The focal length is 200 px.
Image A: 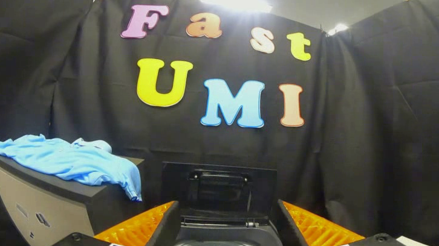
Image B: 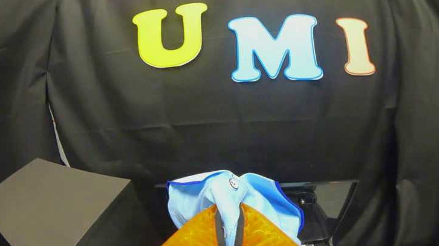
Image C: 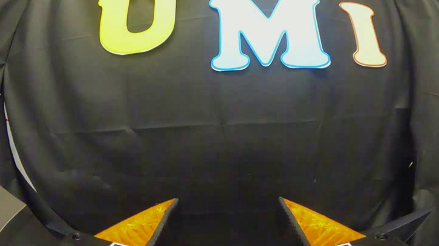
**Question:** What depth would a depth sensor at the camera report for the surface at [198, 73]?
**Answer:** I'd estimate 55.4 cm.

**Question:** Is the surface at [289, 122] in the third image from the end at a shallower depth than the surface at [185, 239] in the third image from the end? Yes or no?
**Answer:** no

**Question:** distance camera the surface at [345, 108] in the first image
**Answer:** About 97.0 cm.

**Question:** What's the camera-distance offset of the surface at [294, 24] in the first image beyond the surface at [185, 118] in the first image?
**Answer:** Just about 23.1 cm.

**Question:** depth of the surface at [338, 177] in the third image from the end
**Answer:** Somewhere near 90.3 cm.

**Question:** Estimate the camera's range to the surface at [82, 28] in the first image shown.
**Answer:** About 86.9 cm.

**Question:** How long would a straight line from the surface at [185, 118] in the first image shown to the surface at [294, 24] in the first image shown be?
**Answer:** Best guess: 116.9 cm.

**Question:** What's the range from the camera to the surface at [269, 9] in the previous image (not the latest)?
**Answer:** Around 64.0 cm.

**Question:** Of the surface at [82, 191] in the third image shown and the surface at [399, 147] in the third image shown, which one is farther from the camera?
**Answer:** Looks like the surface at [82, 191] in the third image shown.

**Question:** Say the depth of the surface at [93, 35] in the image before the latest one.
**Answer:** The depth is 69.3 cm.

